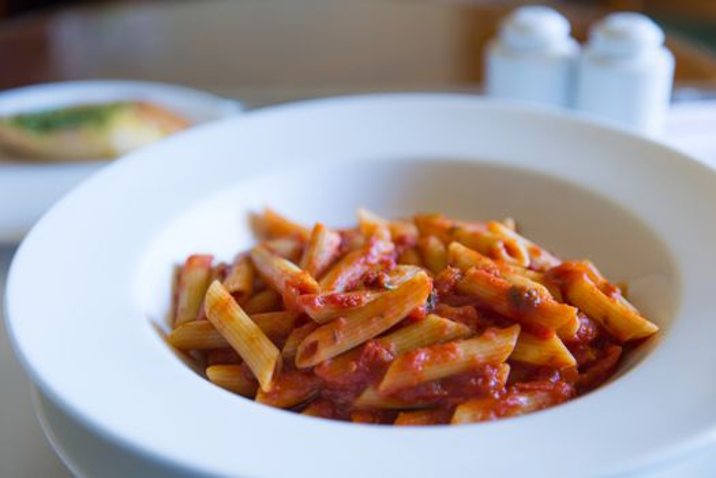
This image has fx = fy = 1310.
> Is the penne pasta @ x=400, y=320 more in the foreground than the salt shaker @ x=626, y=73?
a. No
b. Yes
b. Yes
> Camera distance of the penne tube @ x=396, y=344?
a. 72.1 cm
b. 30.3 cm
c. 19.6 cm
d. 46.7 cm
d. 46.7 cm
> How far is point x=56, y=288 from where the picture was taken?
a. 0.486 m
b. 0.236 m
a. 0.486 m
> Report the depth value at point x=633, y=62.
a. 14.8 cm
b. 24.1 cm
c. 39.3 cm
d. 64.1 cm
d. 64.1 cm
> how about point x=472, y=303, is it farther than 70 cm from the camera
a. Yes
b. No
b. No
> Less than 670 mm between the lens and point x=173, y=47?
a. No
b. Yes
a. No
